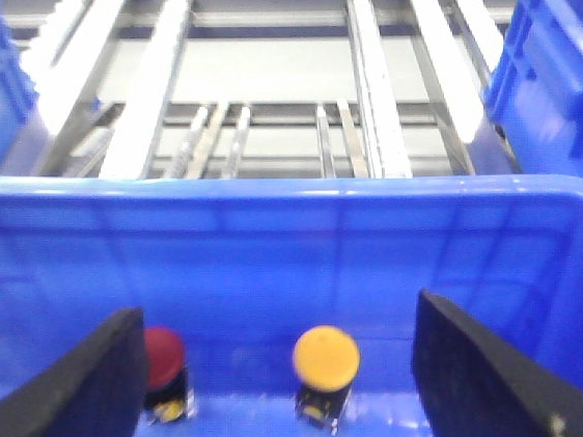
Prompt: Suppose a gust pushed the red button @ (x=165, y=351) leftward in the camera's view. Would that bring it nearer to the yellow button @ (x=327, y=357) side to side?
[a] no [b] yes
Response: [a]

Prompt: Shove the yellow button @ (x=327, y=357) toward the red button @ (x=165, y=351): does it go right or left in this picture?
[a] left [b] right
Response: [a]

Prompt: If this photo were rotated 360 degrees, which side would the blue box @ (x=546, y=91) be on, right or left?
[a] left [b] right
Response: [b]

